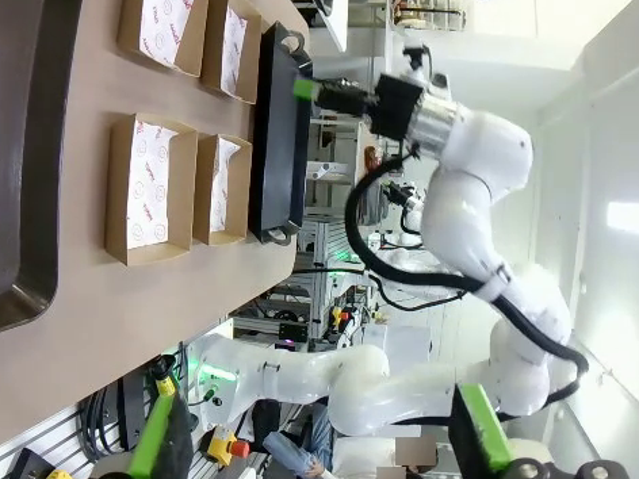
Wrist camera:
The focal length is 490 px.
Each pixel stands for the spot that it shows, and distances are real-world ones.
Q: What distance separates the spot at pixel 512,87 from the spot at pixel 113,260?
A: approximately 494.9 cm
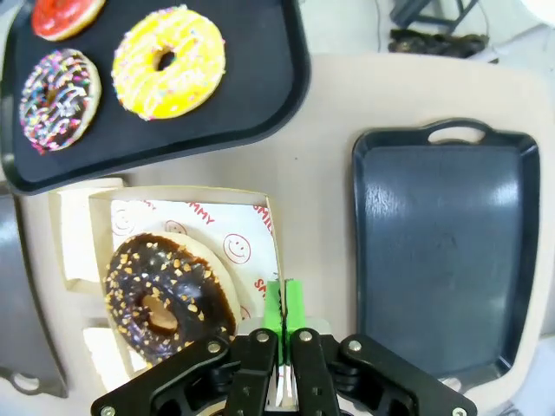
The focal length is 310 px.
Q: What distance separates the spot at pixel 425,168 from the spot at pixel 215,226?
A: approximately 29.6 cm
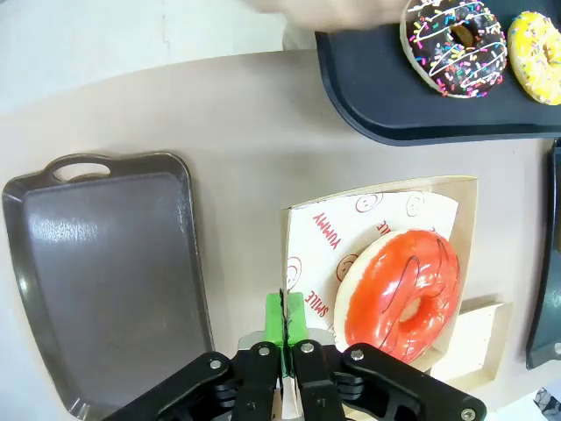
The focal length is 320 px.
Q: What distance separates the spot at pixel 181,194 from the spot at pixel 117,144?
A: approximately 10.2 cm
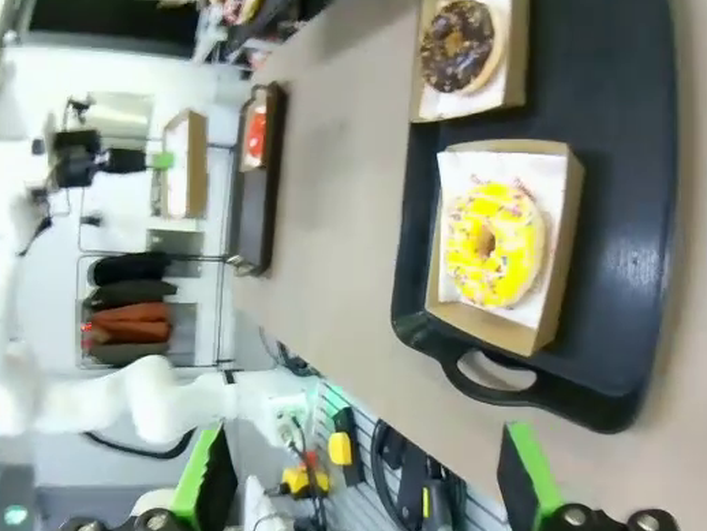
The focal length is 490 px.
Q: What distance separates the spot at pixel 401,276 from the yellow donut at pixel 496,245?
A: approximately 14.8 cm
